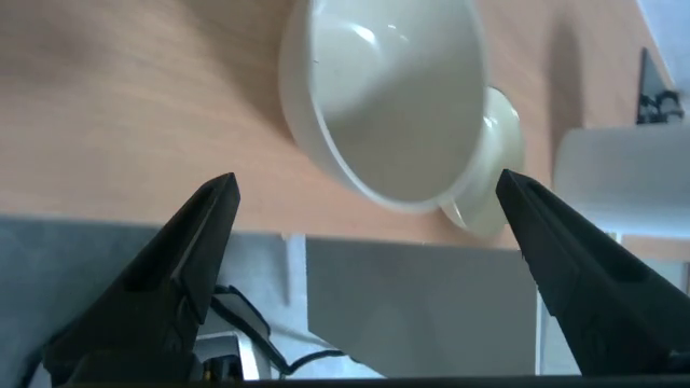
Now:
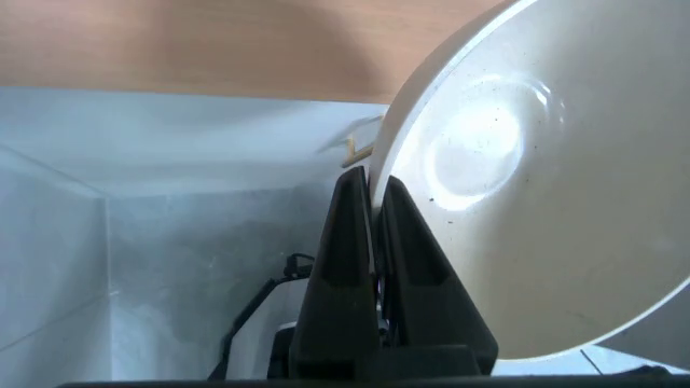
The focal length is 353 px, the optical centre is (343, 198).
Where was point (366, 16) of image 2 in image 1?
[263, 151]
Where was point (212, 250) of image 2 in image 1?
[42, 237]
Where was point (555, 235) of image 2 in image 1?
out of view
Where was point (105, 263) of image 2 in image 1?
out of view
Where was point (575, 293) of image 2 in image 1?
out of view
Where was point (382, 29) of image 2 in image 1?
[279, 168]
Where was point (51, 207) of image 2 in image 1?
out of view
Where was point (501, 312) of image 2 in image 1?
out of view
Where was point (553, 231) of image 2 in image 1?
out of view
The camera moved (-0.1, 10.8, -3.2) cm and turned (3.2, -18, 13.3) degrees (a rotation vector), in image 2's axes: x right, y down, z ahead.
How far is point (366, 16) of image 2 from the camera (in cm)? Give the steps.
Same point in image 1: (263, 151)
Lens distortion: small
Corrected for the turn = (263, 151) rotated by (-3.2, 18, -13.3) degrees = (368, 178)
Disparity in y = 178 − 16 = 162 px
Pixels from centre = 178 − 198 = -20 px
Depth = (focal length × move down − pixels from centre × move ahead) / disparity = (353 × 10.8 − (-20) × (-3.2)) / 162 = (3812.4 − 64) / 162 = 3748.4 / 162 = 23.1 cm
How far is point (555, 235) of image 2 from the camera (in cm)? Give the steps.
Same point in image 1: out of view, so can't triangulate
Depth ≈ 17.0 cm
